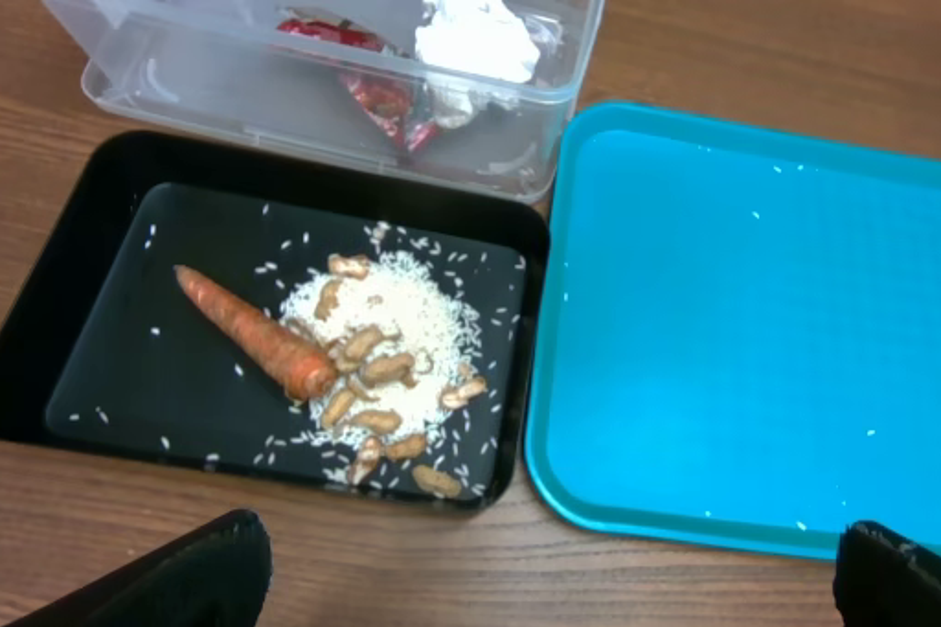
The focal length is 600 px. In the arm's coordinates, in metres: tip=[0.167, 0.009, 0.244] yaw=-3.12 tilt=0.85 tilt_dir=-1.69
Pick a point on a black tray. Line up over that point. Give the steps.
Black tray: pixel (78, 359)
Spot straight below the gripper: (481, 562)
Error right in the picture ≈ -0.232 m
Error up in the picture ≈ 0.102 m
Picture right, in the arm's axes = (cos(yaw), sin(yaw)) = (cos(-3.12), sin(-3.12)) = (-1.000, -0.022)
Picture up, in the arm's axes = (-sin(yaw), cos(yaw)) = (0.022, -1.000)
Move = error right × picture right + error up × picture up = -0.232 × (-1.000, -0.022) + 0.102 × (0.022, -1.000) = (0.234, -0.097) m
Target = tip + move = (0.167, 0.009) + (0.234, -0.097) = (0.401, -0.088) m
Length of the move = √(0.234² + (-0.097)²) = 0.253 m
Lined up to begin with (within 0.02 m)? 0.253 ≥ 0.02, so no
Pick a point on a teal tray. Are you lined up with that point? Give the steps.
Teal tray: pixel (829, 364)
Spot straight below the gripper: (481, 562)
Error right in the picture ≈ 0.225 m
Error up in the picture ≈ 0.125 m
Picture right, in the arm's axes = (cos(yaw), sin(yaw)) = (cos(-3.12), sin(-3.12)) = (-1.000, -0.022)
Picture up, in the arm's axes = (-sin(yaw), cos(yaw)) = (0.022, -1.000)
Move = error right × picture right + error up × picture up = 0.225 × (-1.000, -0.022) + 0.125 × (0.022, -1.000) = (-0.222, -0.130) m
Target = tip + move = (0.167, 0.009) + (-0.222, -0.130) = (-0.055, -0.121) m
Length of the move = √((-0.222)² + (-0.130)²) = 0.257 m
Lined up (within 0.02 m)? 0.257 ≥ 0.02, so no
